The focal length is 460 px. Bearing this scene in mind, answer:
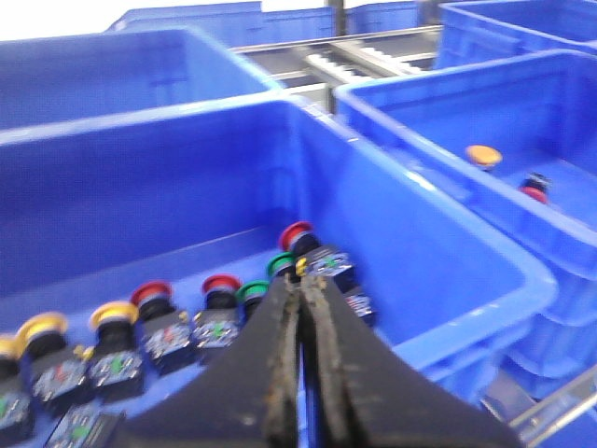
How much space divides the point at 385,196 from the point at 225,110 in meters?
0.183

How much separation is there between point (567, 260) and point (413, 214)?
0.104 metres

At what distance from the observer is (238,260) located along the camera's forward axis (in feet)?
1.636

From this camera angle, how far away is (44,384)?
33.5cm

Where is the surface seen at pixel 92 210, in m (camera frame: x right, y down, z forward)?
(-0.193, 0.007, 0.431)

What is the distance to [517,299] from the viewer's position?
0.248 m

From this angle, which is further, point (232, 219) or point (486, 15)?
point (486, 15)

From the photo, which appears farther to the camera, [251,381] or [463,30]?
[463,30]

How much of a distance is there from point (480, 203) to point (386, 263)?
90mm

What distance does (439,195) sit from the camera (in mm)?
330

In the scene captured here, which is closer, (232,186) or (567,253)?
(567,253)

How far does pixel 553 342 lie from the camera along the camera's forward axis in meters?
0.345

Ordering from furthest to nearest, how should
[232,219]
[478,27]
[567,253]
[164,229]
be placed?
[478,27], [232,219], [164,229], [567,253]

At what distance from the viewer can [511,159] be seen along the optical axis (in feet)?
2.357

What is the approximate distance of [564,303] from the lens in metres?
0.326

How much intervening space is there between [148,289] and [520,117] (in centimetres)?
58.3

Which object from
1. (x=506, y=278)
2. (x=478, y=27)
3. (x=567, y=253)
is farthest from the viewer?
(x=478, y=27)

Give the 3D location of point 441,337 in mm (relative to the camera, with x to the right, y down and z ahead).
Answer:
(71, 66, 228)

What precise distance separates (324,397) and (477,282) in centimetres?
25.1

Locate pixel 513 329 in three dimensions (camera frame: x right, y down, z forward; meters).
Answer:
(0.120, 0.071, 0.259)

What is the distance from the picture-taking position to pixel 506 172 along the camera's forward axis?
689 millimetres

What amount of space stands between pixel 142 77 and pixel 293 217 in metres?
0.358

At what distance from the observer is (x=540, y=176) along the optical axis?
2.014 ft
